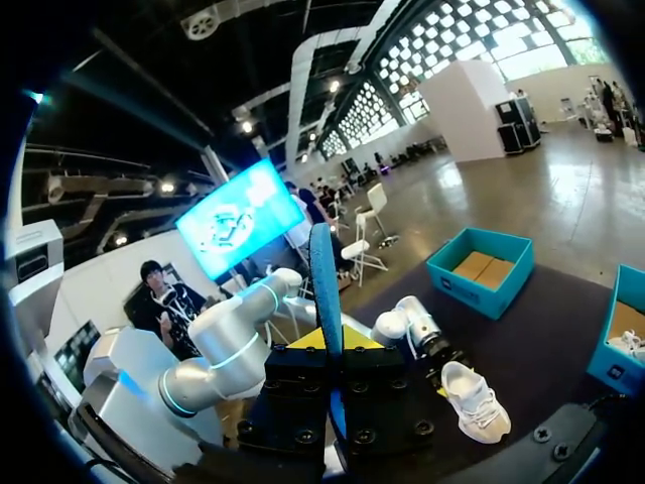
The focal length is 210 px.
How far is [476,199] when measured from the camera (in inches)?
116.09

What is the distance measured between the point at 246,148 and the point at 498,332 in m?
7.017

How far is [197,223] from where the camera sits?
154.8 centimetres

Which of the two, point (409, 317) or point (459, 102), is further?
point (459, 102)

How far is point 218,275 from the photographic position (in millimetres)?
1690

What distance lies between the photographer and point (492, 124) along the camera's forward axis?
336.8 cm

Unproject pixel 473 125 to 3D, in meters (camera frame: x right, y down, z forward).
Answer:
(3.434, -3.081, 3.868)

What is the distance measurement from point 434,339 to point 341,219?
5.062m

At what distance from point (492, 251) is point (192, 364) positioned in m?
1.124

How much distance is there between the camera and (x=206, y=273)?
165.6 cm

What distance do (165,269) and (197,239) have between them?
1.381 meters

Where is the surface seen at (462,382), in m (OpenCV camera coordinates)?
(0.306, 0.329, 0.373)

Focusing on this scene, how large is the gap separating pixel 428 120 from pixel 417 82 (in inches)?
54.76

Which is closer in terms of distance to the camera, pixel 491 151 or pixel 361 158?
pixel 491 151

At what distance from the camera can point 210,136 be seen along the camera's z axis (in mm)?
4369

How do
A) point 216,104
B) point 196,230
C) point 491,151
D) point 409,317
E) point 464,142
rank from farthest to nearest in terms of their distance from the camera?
point 464,142
point 491,151
point 216,104
point 196,230
point 409,317

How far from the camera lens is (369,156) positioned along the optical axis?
6.856m

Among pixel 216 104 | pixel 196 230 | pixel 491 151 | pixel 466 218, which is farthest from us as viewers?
pixel 491 151

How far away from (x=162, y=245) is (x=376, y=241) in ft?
13.379

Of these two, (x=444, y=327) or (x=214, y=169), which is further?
(x=214, y=169)

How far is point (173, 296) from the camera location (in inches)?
50.90

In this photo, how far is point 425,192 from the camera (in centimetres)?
451.5

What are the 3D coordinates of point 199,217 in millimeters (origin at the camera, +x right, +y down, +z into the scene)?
(-1189, -264, 1544)
